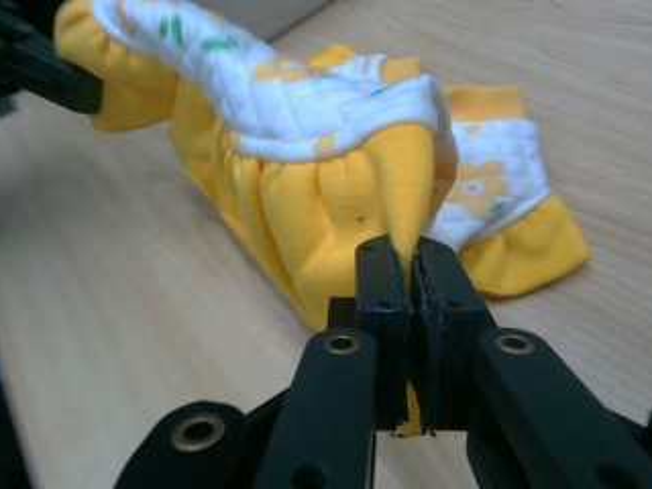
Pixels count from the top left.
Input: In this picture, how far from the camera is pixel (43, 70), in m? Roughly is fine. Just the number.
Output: 0.22
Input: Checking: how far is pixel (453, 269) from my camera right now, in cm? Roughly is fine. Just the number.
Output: 9
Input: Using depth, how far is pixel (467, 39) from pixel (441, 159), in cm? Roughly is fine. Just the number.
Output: 20
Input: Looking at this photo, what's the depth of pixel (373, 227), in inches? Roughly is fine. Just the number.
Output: 5
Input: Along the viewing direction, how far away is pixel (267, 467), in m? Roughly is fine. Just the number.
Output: 0.05
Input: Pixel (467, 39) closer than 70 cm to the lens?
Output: Yes.
